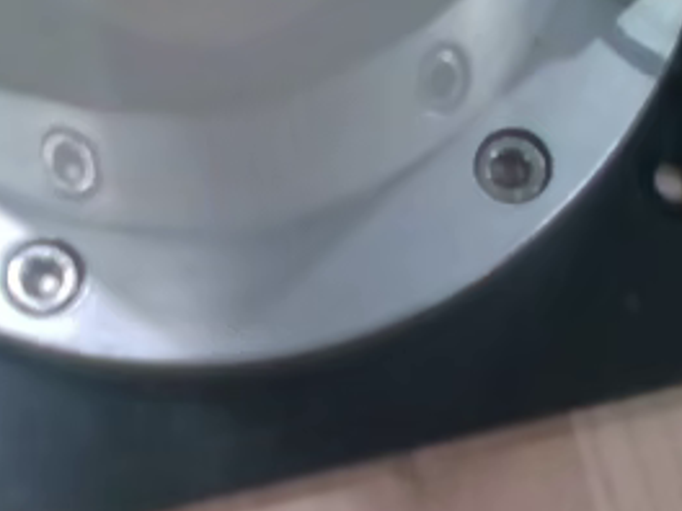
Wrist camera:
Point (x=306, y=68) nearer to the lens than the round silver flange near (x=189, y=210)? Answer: Yes.
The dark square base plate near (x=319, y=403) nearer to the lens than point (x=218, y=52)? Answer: No.
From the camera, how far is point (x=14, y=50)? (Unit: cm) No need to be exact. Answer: Approx. 14 cm.
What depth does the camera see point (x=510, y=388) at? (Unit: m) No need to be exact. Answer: Approx. 0.19 m.
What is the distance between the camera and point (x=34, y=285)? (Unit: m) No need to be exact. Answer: Approx. 0.18 m.
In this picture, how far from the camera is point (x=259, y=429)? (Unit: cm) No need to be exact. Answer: Approx. 19 cm.
